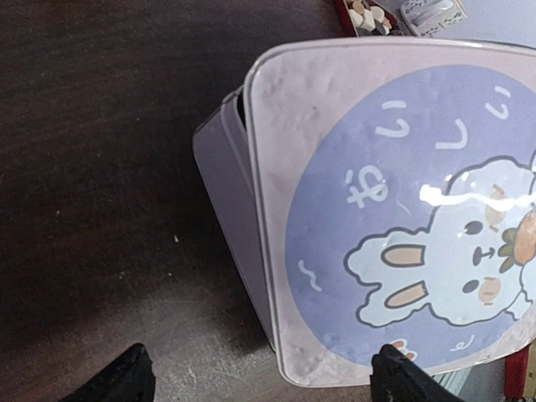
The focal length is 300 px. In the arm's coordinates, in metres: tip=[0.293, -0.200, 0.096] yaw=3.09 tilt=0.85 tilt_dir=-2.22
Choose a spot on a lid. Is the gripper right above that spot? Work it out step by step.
Lid: pixel (392, 146)
Where the gripper would land: (184, 327)
Gap right in the picture ≈ 0.038 m
Gap up in the picture ≈ 0.077 m
Picture right, in the arm's axes = (cos(yaw), sin(yaw)) = (cos(3.09), sin(3.09)) = (-0.999, 0.052)
Picture up, in the arm's axes = (-sin(yaw), cos(yaw)) = (-0.052, -0.999)
Move = gap right × picture right + gap up × picture up = 0.038 × (-0.999, 0.052) + 0.077 × (-0.052, -0.999) = (-0.042, -0.075) m
New position = tip + move = (0.293, -0.200) + (-0.042, -0.075) = (0.251, -0.275) m
Length of the move = √((-0.042)² + (-0.075)²) = 0.086 m
Lined up (within 0.02 m)? 0.086 ≥ 0.02, so no
